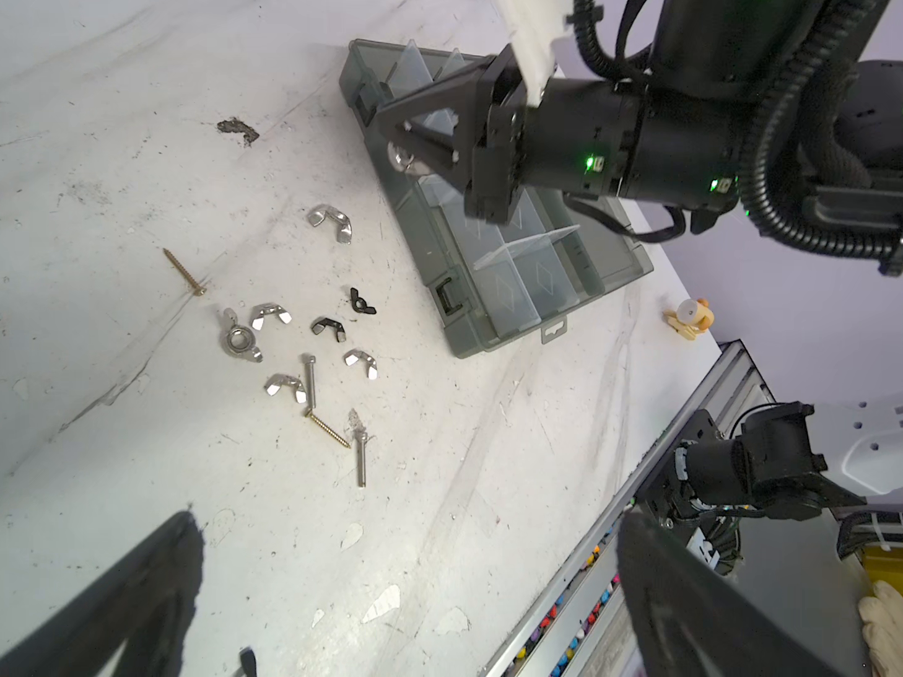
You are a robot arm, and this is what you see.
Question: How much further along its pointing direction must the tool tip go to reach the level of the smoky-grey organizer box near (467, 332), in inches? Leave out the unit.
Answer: 9.6

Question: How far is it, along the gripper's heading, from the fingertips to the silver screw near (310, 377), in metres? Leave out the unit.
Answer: 0.190

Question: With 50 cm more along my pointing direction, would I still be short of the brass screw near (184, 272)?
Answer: Nope

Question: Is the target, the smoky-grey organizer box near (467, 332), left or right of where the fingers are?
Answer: right

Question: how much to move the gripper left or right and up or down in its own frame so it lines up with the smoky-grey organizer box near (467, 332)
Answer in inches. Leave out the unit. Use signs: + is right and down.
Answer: [1.9, 3.8]

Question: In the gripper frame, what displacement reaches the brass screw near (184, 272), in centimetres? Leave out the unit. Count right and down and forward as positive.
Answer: [-15.5, 2.6, 20.7]

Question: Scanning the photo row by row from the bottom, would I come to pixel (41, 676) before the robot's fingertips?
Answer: Yep

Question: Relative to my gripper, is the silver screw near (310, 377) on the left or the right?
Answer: left

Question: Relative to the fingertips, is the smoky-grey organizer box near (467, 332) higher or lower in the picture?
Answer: Higher

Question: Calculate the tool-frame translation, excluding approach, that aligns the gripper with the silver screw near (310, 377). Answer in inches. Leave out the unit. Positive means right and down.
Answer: [-2.9, 3.8]

